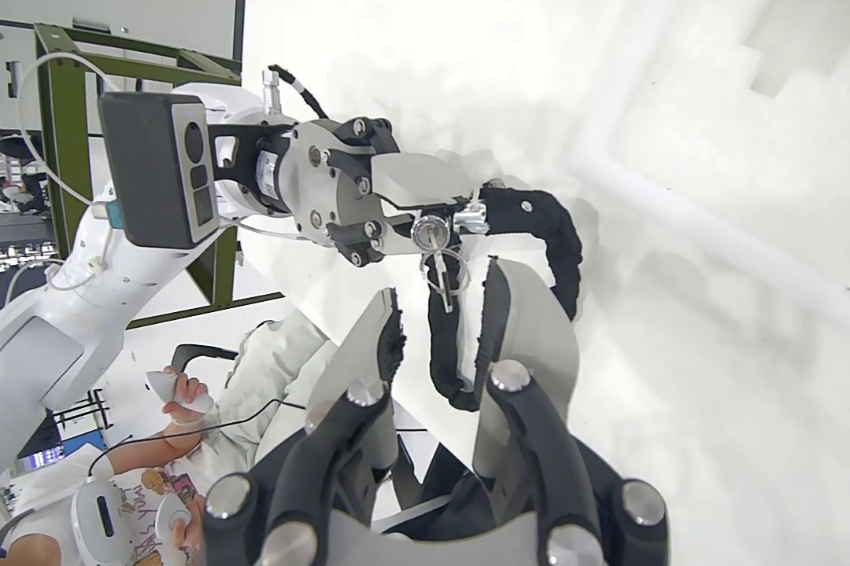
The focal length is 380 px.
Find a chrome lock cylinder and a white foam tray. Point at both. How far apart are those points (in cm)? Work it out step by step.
Chrome lock cylinder: pixel (430, 232), depth: about 18.9 cm
White foam tray: pixel (743, 207), depth: about 17.4 cm
Difference in the image plane: about 15.3 cm
Depth difference = 18.9 - 17.4 = 1.5 cm
Distance = sqrt(difference in the image plane^2 + depth difference^2) = sqrt(15.3^2 + 1.5^2) = 15.4 cm
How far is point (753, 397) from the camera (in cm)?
22.1
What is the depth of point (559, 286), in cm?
25.4
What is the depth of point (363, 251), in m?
0.238
